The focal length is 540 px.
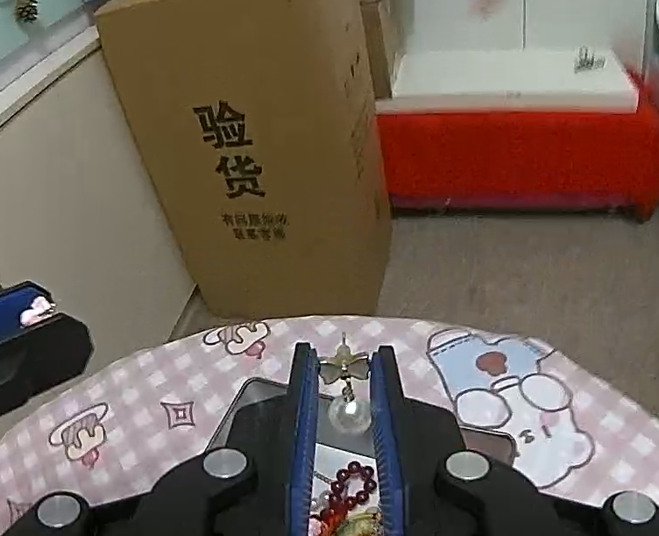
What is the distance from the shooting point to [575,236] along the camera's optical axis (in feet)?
4.474

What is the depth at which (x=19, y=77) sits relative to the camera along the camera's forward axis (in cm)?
85.7

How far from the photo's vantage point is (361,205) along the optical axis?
1.138 meters

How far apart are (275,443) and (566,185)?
138.5 centimetres

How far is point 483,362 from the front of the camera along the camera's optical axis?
335mm

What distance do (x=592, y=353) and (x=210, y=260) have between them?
0.907 metres

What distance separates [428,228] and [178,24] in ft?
2.962

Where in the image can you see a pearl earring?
[350, 402]

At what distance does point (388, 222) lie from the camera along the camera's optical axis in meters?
1.417

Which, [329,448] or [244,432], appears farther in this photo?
[329,448]

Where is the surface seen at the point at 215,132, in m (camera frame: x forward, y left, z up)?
(0.998, 0.220, 0.257)

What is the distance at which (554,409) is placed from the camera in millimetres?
296

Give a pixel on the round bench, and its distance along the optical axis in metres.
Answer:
(605, 425), 0.281 metres

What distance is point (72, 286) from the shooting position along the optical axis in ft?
3.062

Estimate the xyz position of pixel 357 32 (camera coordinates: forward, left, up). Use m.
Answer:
(1.050, -0.058, 0.486)

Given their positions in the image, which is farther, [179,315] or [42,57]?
[179,315]

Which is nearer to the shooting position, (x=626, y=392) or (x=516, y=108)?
(x=626, y=392)

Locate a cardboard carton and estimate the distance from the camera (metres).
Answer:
(254,129), 0.977 metres

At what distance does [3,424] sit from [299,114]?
2.455ft

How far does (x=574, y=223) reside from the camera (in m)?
1.397
